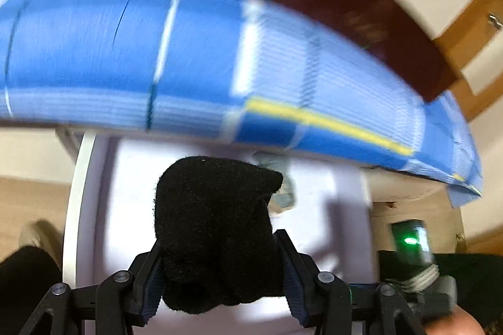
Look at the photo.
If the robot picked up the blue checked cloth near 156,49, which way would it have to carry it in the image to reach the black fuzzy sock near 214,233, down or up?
Down.
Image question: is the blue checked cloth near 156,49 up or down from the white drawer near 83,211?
Up.
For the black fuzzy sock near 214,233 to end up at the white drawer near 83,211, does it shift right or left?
Left.
